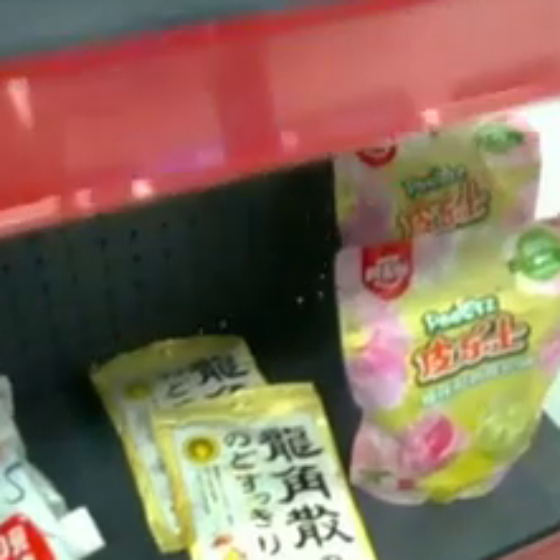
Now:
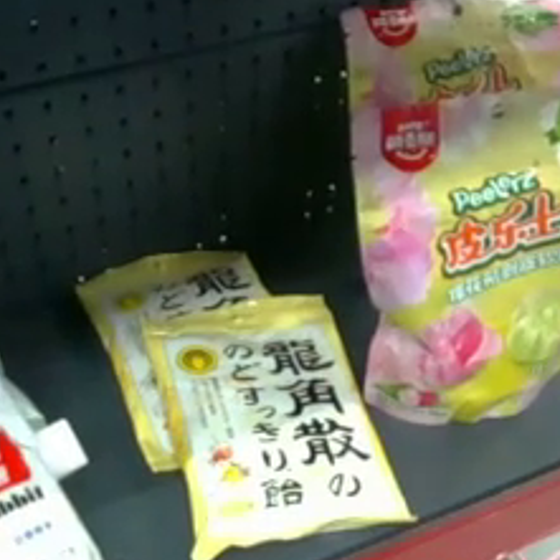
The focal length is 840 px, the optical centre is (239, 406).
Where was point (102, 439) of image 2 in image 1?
[116, 522]
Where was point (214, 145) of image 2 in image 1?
[215, 248]
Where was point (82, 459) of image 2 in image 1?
[99, 542]
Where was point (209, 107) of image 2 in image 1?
[210, 217]
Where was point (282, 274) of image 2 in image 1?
[277, 358]
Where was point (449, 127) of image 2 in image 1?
[421, 260]
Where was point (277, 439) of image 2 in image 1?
[271, 525]
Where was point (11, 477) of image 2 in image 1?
out of view
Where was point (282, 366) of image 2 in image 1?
[276, 453]
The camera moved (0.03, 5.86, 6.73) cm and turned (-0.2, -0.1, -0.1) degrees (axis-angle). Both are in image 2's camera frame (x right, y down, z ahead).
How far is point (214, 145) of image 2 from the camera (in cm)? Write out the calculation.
In image 1: (215, 248)
Lens distortion: small
Without the rotation = (215, 248) rotated by (0.2, 0.1, 0.1) degrees = (217, 245)
Shift in y = 245 − 145 = 100 px
Pixels from centre = 245 − 406 = -161 px
Depth = (focal length × move down − pixels from centre × move ahead) ÷ shift = (840 × 5.86 − (-161) × 6.73) ÷ 100 = (4922.4 − (-1083.53)) ÷ 100 = 6005.93 ÷ 100 = 60.1 cm
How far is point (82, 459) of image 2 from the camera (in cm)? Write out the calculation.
In image 1: (99, 542)
Lens distortion: small
Without the rotation = (99, 542) rotated by (0.2, 0.1, 0.1) degrees = (100, 539)
Shift in y = 539 − 459 = 80 px
Pixels from centre = 539 − 406 = 133 px
Depth = (focal length × move down − pixels from centre × move ahead) ÷ shift = (840 × 5.86 − 133 × 6.73) ÷ 80 = (4922.4 − 895.09) ÷ 80 = 4027.31 ÷ 80 = 50.3 cm
